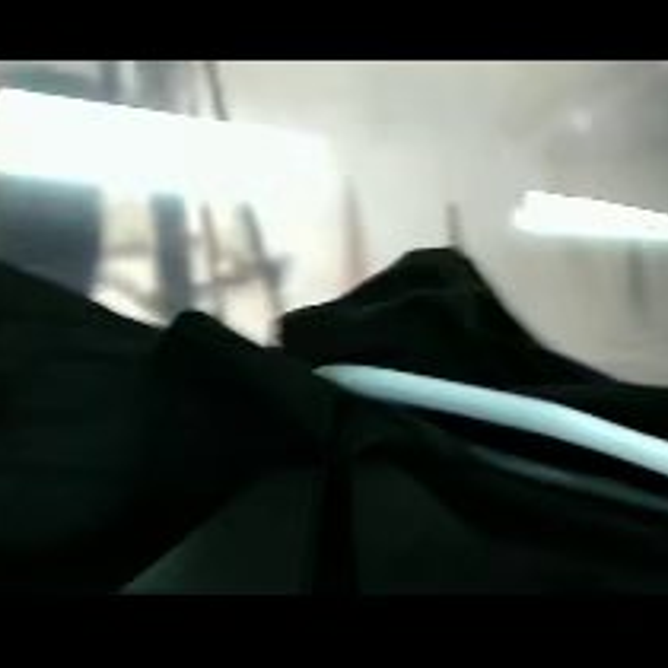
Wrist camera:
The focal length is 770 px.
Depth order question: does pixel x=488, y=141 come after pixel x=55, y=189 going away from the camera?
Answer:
Yes.
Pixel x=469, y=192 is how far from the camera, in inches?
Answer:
~17.3 inches.
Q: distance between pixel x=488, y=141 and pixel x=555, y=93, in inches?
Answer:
~2.5 inches.
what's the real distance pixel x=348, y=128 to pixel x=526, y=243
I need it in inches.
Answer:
~5.1 inches.
